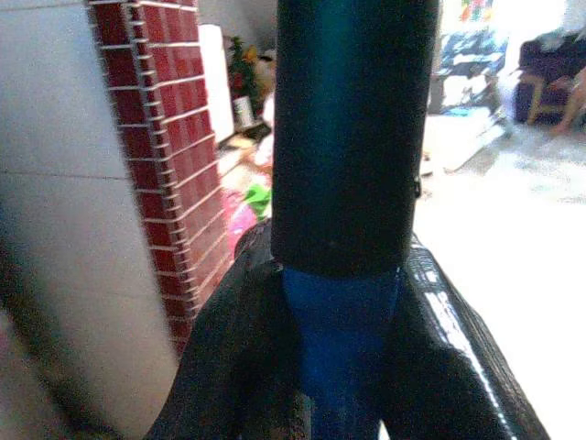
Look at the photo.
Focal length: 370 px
| further back: the surface at (x=57, y=143) or the surface at (x=114, y=56) | surface at (x=57, y=143) |
| estimated depth of the surface at (x=322, y=385) (centimeters) | 6.5 |
| nearer the camera, the surface at (x=210, y=197) or the surface at (x=177, y=35) | surface at (x=177, y=35) |
